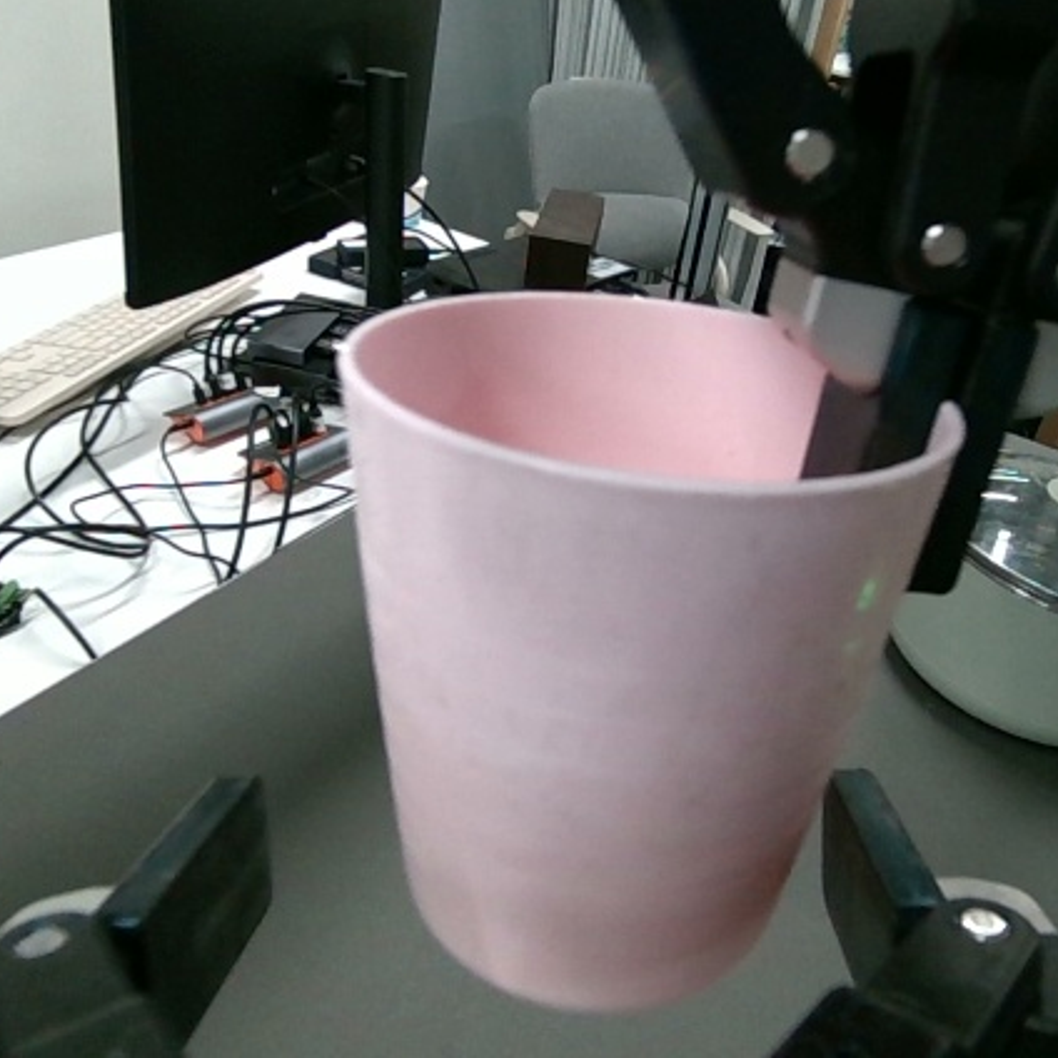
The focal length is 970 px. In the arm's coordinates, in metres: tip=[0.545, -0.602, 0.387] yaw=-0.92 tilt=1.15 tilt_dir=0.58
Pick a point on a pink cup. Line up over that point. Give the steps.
Pink cup: pixel (632, 620)
Where the gripper would land: below the picture
Error right in the picture ≈ 0.004 m
Error up in the picture ≈ -0.027 m (as if seen from straight overhead; perspective puts the point's pixel above the landing spot)
Picture right, in the arm's axes = (cos(yaw), sin(yaw)) = (cos(-0.92), sin(-0.92)) = (0.606, -0.796)
Picture up, in the arm's axes = (-sin(yaw), cos(yaw)) = (0.796, 0.606)
Move = error right × picture right + error up × picture up = 0.004 × (0.606, -0.796) + (-0.027) × (0.796, 0.606) = (-0.019, -0.020) m
Target = tip + move = (0.545, -0.602) + (-0.019, -0.020) = (0.526, -0.622) m
Length of the move = √((-0.019)² + (-0.020)²) = 0.028 m
Lined up already (within 0.02 m)? 0.028 ≥ 0.02, so no
